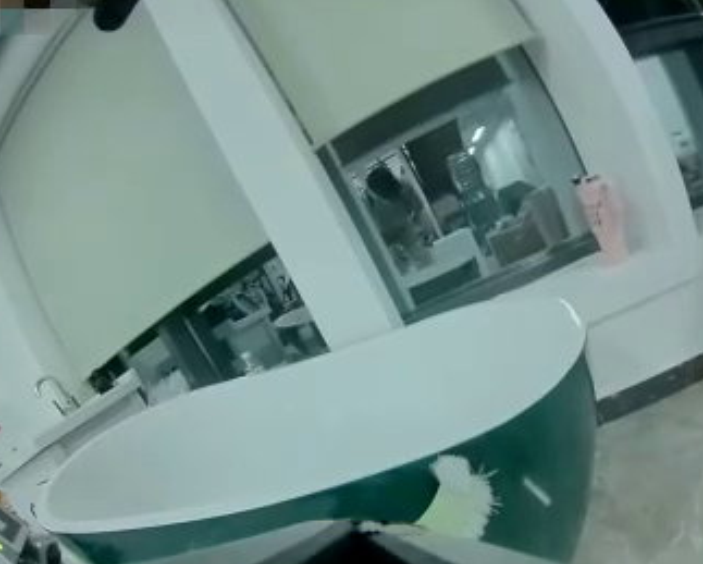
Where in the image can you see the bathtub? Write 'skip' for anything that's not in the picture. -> column 331, row 417
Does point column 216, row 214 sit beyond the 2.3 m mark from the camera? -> No.
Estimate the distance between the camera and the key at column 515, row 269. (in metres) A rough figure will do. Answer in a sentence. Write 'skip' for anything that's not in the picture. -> skip
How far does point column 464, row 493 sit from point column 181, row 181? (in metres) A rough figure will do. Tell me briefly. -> Approximately 1.29 m.
